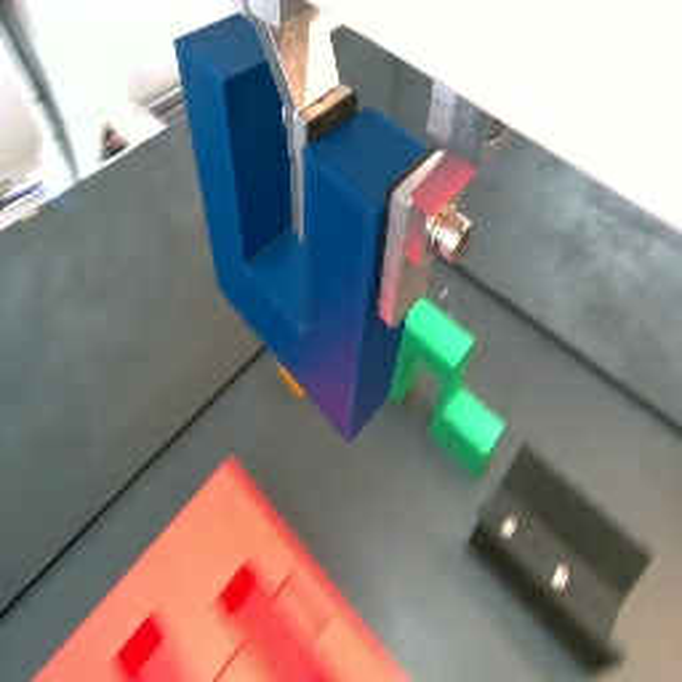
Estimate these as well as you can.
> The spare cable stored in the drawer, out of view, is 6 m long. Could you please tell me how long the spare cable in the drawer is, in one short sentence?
The spare cable is 6 m long.
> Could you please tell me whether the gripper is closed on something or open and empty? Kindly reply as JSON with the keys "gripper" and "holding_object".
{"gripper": "closed", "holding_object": true}
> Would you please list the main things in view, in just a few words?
Gripper, blue block, green block, red board, black bracket
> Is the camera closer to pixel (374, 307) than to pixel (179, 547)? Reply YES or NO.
YES
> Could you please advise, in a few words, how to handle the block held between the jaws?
Keep a firm grip; lower it gently.
